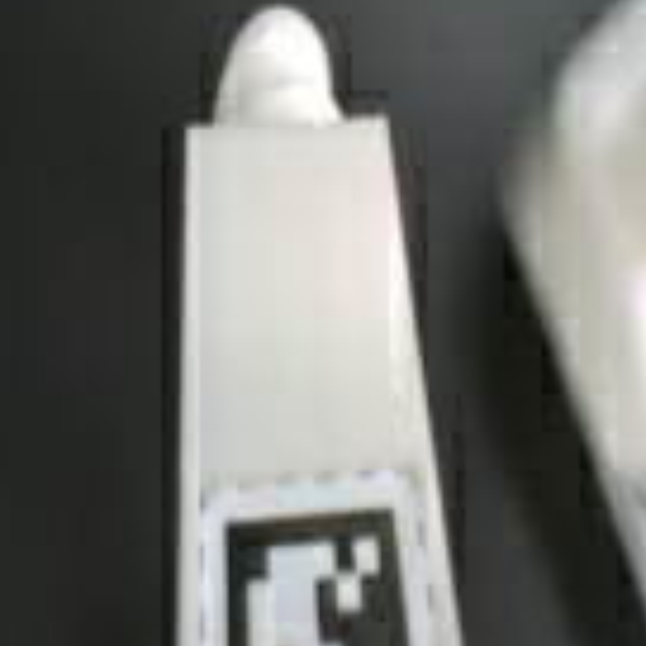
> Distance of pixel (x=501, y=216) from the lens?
9 in
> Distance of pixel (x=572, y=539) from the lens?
8 in
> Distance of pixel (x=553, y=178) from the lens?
8 in
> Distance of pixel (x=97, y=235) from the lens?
8 in
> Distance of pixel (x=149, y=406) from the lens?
8 in
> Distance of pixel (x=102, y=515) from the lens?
7 in
